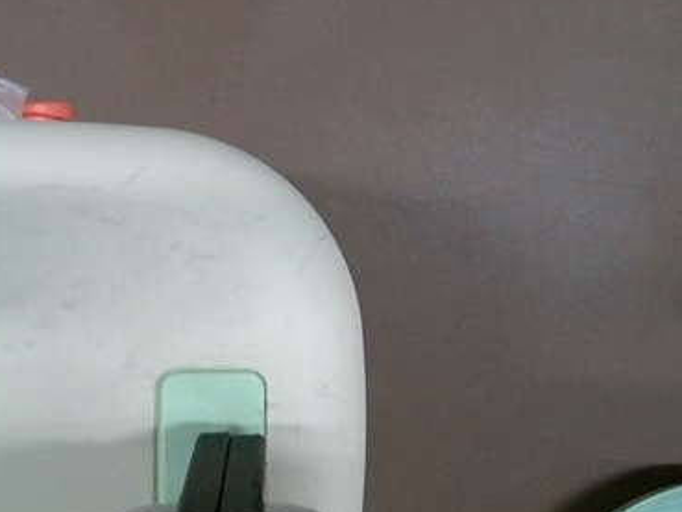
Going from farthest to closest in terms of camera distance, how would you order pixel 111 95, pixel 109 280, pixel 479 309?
pixel 479 309
pixel 111 95
pixel 109 280

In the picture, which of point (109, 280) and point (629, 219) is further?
point (629, 219)

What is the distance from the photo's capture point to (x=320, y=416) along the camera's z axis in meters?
0.176

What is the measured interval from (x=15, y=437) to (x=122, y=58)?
0.739 feet

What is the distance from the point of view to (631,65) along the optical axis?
364 mm

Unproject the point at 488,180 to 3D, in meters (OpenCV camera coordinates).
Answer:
(0.073, -0.038, 0.359)

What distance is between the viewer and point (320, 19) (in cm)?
34.5

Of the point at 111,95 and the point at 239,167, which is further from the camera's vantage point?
the point at 111,95

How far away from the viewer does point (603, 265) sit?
0.368m

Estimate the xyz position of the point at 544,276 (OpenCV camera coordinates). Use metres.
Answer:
(0.100, 0.010, 0.365)

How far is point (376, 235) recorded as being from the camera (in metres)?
0.355

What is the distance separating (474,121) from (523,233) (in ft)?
0.201

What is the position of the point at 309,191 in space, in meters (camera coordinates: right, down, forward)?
(-0.016, -0.032, 0.350)

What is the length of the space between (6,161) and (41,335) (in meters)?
0.044

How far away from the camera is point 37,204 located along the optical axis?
0.164 meters

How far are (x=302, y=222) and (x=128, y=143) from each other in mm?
49

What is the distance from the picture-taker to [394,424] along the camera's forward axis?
361mm

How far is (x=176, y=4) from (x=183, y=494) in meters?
0.273

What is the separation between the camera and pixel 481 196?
0.360m

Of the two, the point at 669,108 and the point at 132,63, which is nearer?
the point at 132,63

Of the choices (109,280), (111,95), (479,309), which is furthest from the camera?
(479,309)

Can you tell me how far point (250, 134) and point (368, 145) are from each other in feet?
0.192

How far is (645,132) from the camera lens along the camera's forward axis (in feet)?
1.203
